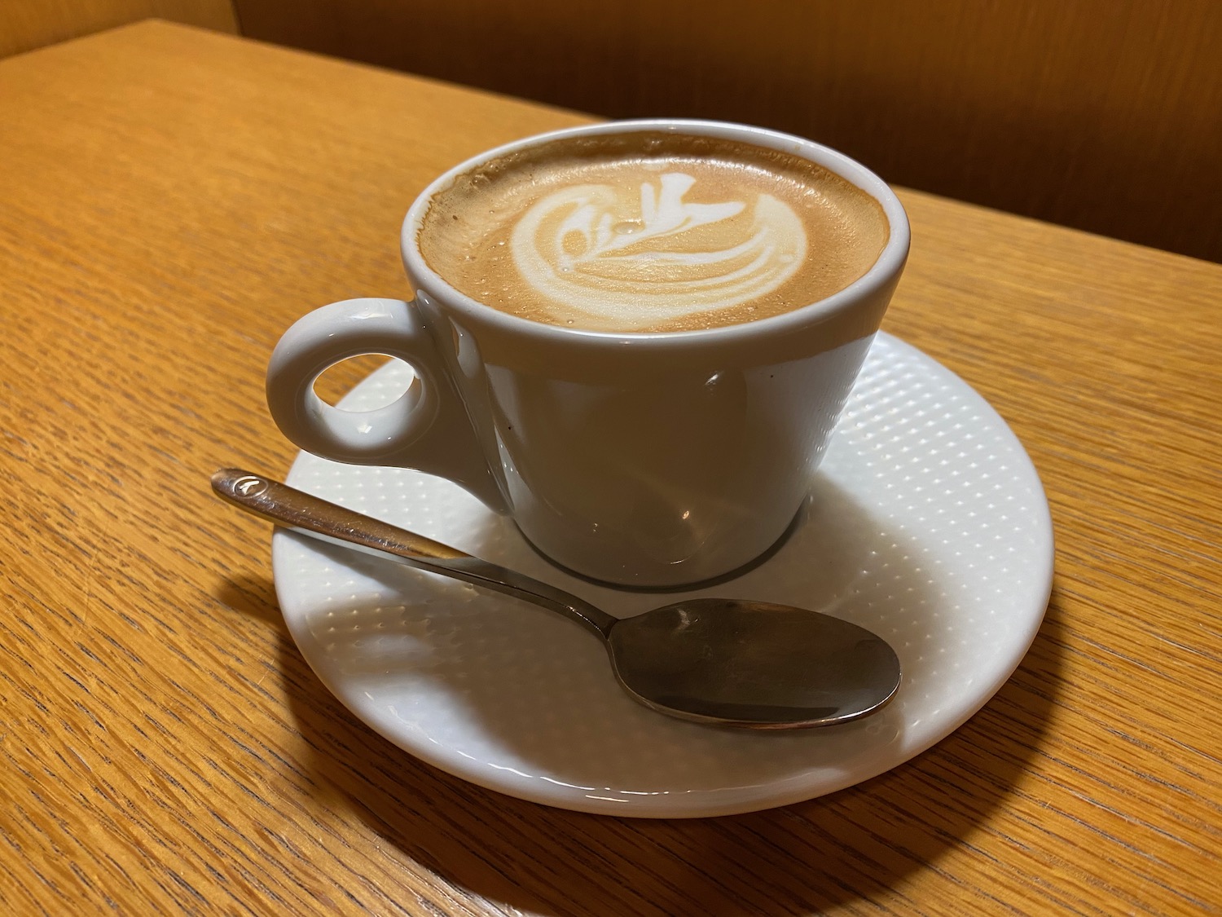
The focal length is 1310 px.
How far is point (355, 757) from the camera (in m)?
0.220
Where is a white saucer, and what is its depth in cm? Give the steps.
Position in the image: (554, 689)
Opposite edges: (315, 670), (1048, 554)
Size in the image = √((1048 - 315)² + (670 - 554)²) = 742 px
Actual size ≈ 13.2 cm
Depth = focal length × actual size / size in the image = 1310 × 13.2 / 742 = 23.3 cm
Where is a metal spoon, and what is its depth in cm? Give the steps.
Position in the image: (648, 645)
Opposite edges: (213, 488), (882, 703)
Size in the image = √((882 - 213)² + (703 - 488)²) = 703 px
Actual size ≈ 12.0 cm
Depth = focal length × actual size / size in the image = 1310 × 12.0 / 703 = 22.4 cm
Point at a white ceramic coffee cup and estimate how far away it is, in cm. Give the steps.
Position in the image: (600, 403)
Opposite edges: (268, 403), (845, 398)
Size in the image = √((845 - 268)² + (403 - 398)²) = 577 px
Actual size ≈ 10.2 cm
Depth = focal length × actual size / size in the image = 1310 × 10.2 / 577 = 23.2 cm
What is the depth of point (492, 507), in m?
0.263
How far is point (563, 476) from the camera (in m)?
0.234
